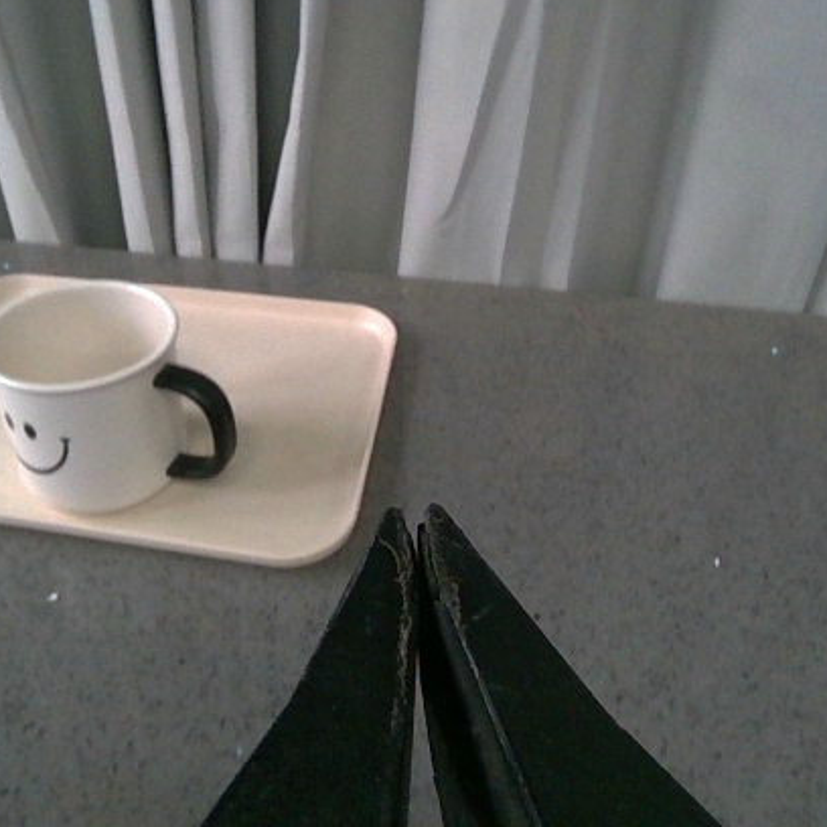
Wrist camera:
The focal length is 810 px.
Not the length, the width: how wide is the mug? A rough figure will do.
About 85 millimeters
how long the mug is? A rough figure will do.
About 119 millimeters
